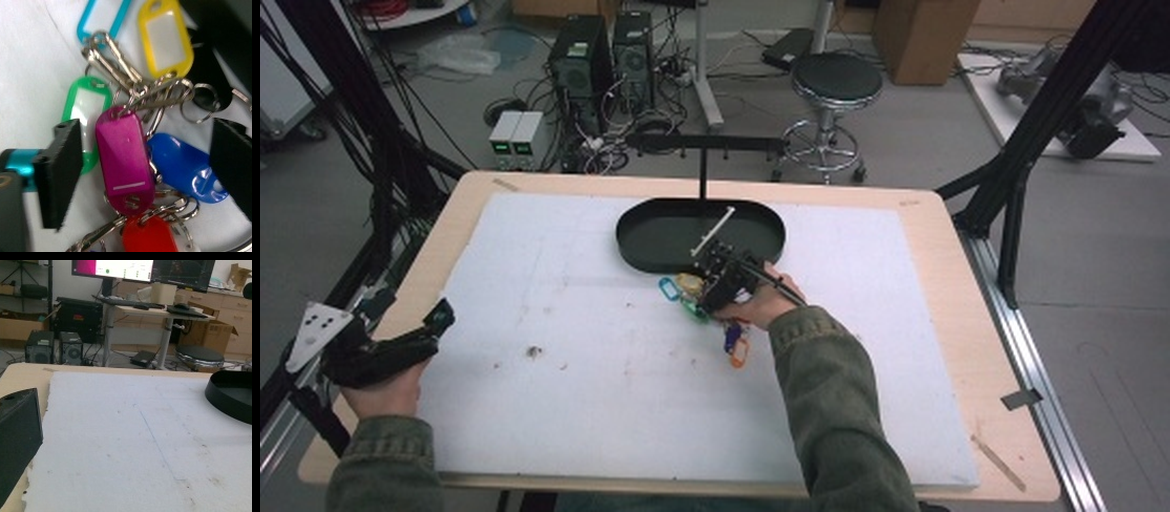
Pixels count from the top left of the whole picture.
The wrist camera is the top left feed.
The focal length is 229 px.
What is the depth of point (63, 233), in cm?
11.3
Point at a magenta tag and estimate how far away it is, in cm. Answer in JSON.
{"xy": [123, 157], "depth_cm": 10.0}
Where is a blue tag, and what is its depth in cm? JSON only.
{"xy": [184, 165], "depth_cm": 10.6}
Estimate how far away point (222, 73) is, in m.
0.11
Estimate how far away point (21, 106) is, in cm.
11.9
